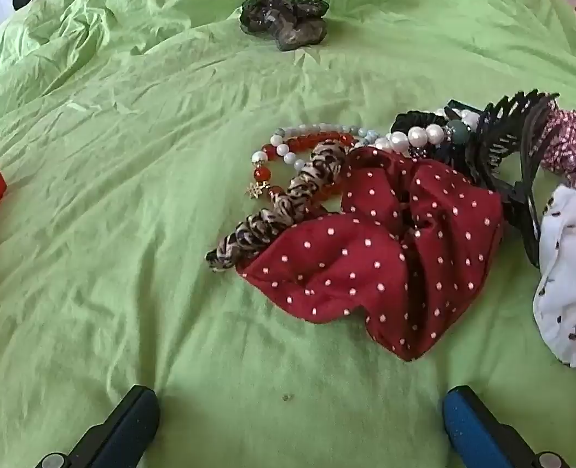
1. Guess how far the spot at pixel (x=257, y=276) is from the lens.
10.3 cm
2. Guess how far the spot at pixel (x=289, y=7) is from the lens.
29.6 cm
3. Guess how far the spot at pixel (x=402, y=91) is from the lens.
23.5 cm
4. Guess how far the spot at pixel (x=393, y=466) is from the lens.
7.2 cm
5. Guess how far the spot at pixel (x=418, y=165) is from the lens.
11.7 cm
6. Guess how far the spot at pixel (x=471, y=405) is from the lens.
7.2 cm
